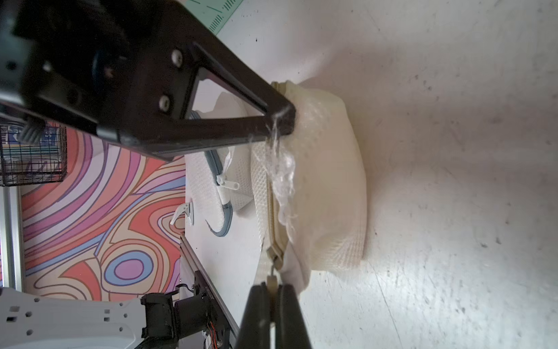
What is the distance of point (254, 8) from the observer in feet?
1.023

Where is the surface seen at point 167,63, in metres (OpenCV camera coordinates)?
(-0.056, -0.052, 0.113)

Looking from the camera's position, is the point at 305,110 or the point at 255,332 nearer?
the point at 255,332

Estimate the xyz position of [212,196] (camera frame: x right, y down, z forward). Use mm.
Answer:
(-75, 23, 255)

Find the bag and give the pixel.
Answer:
(332,177)

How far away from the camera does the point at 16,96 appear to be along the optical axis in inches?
3.10

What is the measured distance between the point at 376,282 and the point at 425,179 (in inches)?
3.09

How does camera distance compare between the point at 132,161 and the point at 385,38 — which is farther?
the point at 132,161

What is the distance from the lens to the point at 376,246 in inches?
6.59

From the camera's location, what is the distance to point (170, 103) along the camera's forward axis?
116 mm

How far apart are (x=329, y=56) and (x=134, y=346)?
19.41 inches

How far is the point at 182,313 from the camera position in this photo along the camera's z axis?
447 millimetres

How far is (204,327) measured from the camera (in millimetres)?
463

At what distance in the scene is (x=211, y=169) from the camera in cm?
23.8

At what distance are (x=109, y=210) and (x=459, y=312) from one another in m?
0.749

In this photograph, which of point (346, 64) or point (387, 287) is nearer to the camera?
point (387, 287)

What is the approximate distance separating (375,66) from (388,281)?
0.466 feet

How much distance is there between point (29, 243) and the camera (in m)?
0.545
